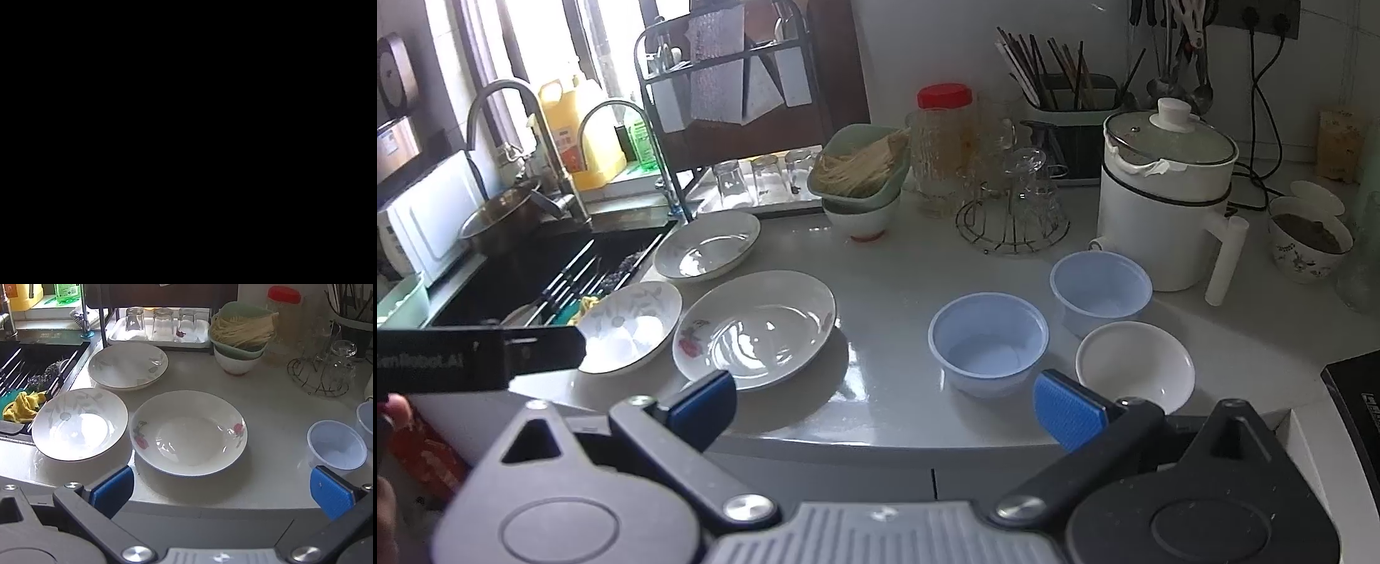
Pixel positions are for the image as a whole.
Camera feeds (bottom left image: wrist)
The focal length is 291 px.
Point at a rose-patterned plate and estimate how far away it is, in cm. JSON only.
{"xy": [189, 432], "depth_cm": 52.6}
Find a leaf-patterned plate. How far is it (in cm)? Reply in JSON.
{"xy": [80, 422], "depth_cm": 51.2}
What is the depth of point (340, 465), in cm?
50.3
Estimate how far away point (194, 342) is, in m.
0.73
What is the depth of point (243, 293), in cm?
79.2
